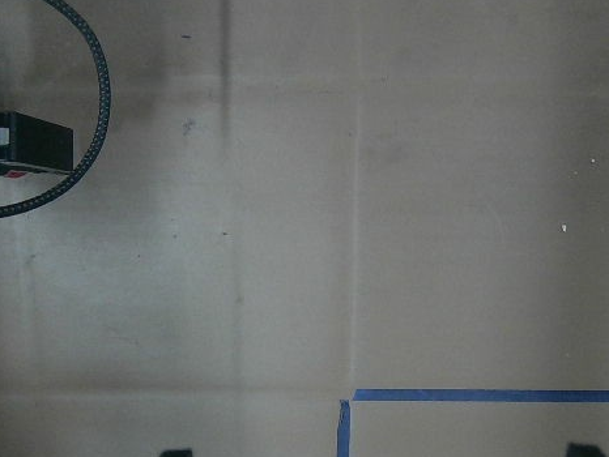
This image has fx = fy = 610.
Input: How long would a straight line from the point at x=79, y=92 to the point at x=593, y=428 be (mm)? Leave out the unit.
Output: 470
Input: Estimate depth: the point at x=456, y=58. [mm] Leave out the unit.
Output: 424
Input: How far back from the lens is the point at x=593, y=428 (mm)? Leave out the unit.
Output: 473
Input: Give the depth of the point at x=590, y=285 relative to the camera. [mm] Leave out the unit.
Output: 450
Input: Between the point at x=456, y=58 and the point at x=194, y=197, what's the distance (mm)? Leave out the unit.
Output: 213
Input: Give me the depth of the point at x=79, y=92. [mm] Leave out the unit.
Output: 438
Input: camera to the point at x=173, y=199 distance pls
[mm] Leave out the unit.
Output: 451
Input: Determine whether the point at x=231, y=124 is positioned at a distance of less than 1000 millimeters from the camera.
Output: Yep
